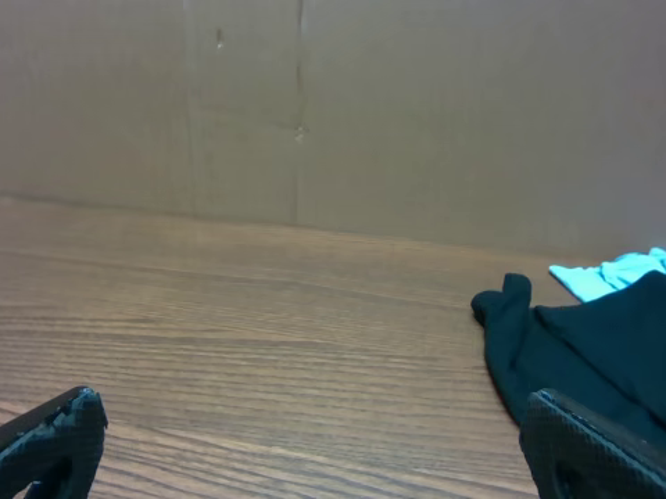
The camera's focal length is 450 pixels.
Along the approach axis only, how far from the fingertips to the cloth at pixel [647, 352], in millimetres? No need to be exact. about 253 mm
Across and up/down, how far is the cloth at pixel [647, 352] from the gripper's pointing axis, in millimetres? right 297 mm, down 179 mm
